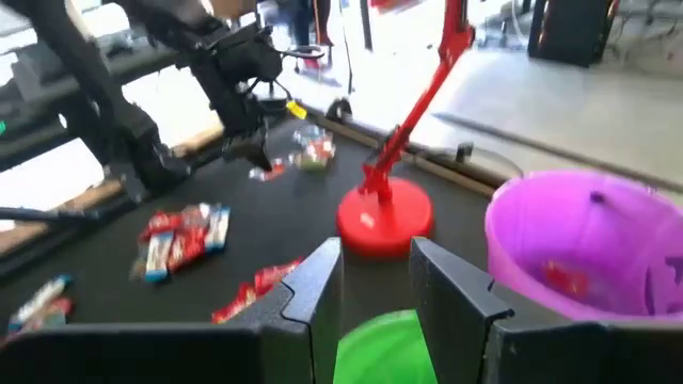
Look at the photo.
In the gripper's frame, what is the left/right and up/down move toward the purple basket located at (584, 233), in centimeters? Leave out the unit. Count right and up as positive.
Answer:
(+26.4, -12.8)
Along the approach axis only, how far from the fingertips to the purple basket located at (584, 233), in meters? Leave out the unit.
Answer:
0.263
